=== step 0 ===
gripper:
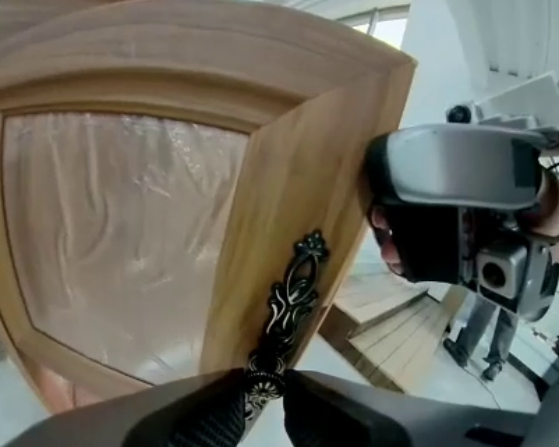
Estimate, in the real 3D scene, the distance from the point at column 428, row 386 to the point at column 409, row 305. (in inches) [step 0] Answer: 35.5in.
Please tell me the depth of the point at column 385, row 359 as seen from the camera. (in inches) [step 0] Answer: 30.4in.
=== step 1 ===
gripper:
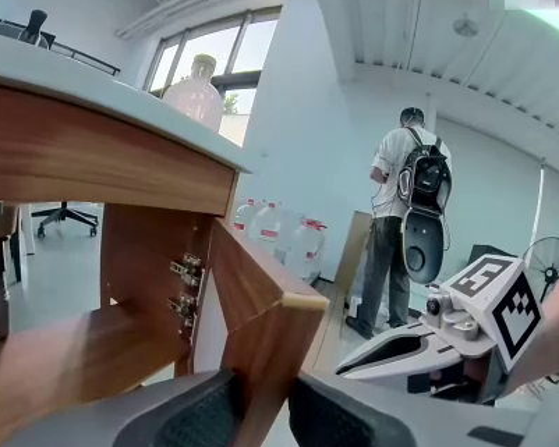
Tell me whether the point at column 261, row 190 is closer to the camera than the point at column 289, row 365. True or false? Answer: False.
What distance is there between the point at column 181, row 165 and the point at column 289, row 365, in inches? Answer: 9.4in.
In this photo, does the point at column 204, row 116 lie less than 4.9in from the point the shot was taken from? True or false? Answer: False.
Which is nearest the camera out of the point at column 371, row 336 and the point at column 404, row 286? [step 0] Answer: The point at column 371, row 336.
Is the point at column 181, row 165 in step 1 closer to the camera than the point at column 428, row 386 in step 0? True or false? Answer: True.
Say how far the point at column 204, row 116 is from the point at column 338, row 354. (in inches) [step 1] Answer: 46.9in.
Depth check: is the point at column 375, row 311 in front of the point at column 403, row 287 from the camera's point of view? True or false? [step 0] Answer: True.
